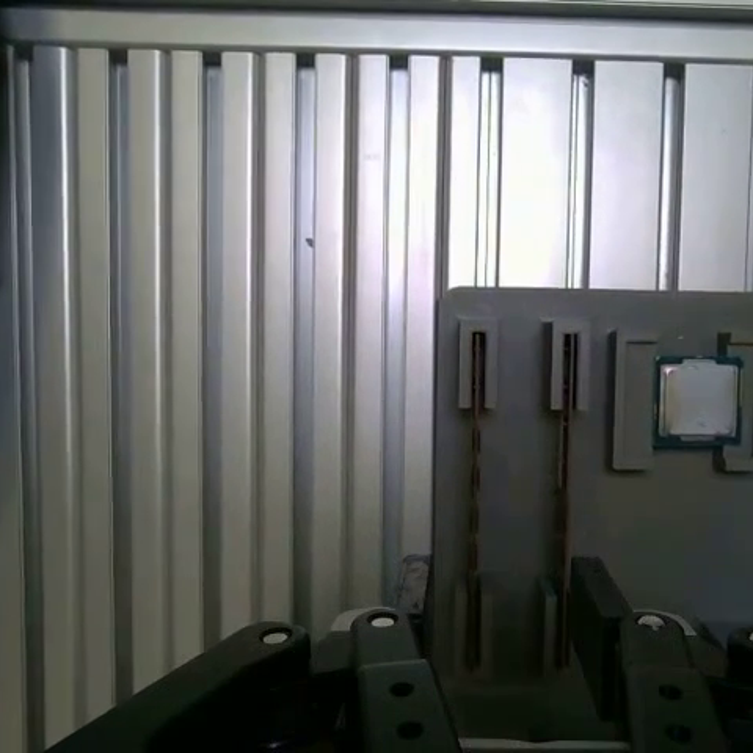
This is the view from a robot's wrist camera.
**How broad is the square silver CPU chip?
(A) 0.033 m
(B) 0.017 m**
A

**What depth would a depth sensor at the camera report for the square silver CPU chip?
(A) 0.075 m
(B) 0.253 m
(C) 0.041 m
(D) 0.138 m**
B

